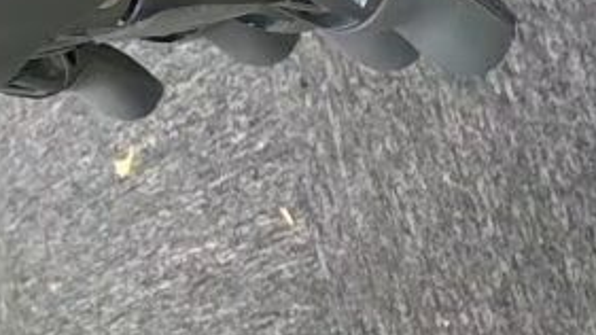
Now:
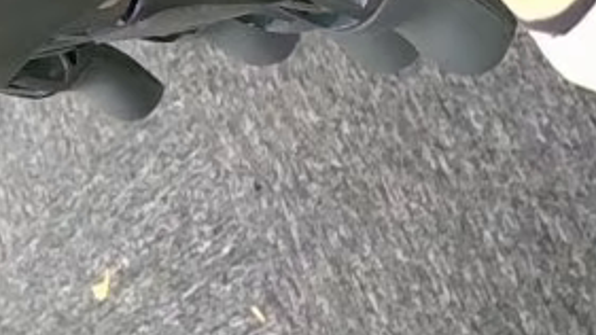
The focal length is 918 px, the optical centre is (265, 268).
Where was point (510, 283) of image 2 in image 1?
[560, 226]
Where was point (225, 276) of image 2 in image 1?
[257, 172]
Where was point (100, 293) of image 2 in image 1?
[121, 172]
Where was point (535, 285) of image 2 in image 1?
[587, 232]
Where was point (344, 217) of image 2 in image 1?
[392, 129]
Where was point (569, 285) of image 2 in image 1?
out of view
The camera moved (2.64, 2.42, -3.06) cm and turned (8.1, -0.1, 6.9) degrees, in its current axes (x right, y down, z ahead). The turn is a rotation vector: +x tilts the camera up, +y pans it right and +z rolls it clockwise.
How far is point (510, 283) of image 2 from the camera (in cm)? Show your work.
Same point in image 1: (560, 226)
Lens distortion: small
Without the rotation = (560, 226) rotated by (-8.1, 0.1, -6.9) degrees = (563, 320)
Shift in x = 563 − 510 = 53 px
Pixels from centre = 563 − 265 = 298 px
Depth = (focal length × move right − pixels from centre × move ahead) ÷ shift = (918 × 2.64 − 298 × (-3.06)) ÷ 53 = (2423.52 − (-911.88)) ÷ 53 = 3335.4 ÷ 53 = 62.9 cm
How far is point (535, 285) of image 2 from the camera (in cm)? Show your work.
Same point in image 1: (587, 232)
Lens distortion: small
Without the rotation = (587, 232) rotated by (-8.1, 0.1, -6.9) degrees = (590, 323)
Shift in x = 590 − 535 = 55 px
Pixels from centre = 590 − 265 = 325 px
Depth = (focal length × move right − pixels from centre × move ahead) ÷ shift = (918 × 2.64 − 325 × (-3.06)) ÷ 55 = (2423.52 − (-994.5)) ÷ 55 = 3418.02 ÷ 55 = 62.1 cm
